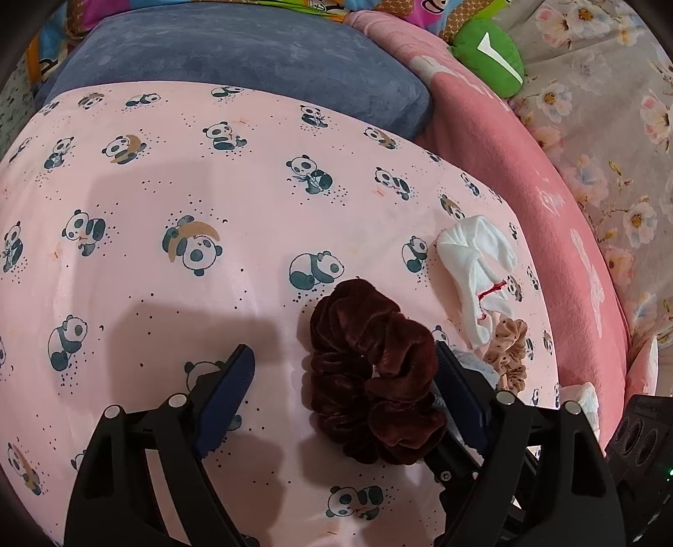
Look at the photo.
Q1. Depth of the dark brown velvet scrunchie seen at column 371, row 379 from the viewer? (Unit: centimetres) Roughly is fine.
A1. 9 cm

Q2. Depth of the pink panda-print sheet seen at column 146, row 200 from the viewer? (Unit: centimetres) Roughly is fine.
A2. 12 cm

Q3. Depth of pixel column 282, row 489 from the viewer? (Unit: centimetres) Roughly is fine.
A3. 9 cm

Q4. Depth of the pink blanket seen at column 527, row 167 from the viewer? (Unit: centimetres) Roughly is fine.
A4. 36 cm

Q5. Depth of pixel column 354, row 209 from the viewer? (Unit: centimetres) Roughly is fine.
A5. 17 cm

Q6. Depth of pixel column 394, row 218 from the viewer? (Unit: centimetres) Roughly is fine.
A6. 19 cm

Q7. how far is the dark brown velvet scrunchie seen at column 371, row 379 from the pink panda-print sheet seen at column 146, row 200 in real life
(Unit: centimetres) Roughly is fine.
A7. 15 cm

Q8. which one closer to camera, pixel column 128, row 363 or pixel column 402, row 227?
A8. pixel column 128, row 363

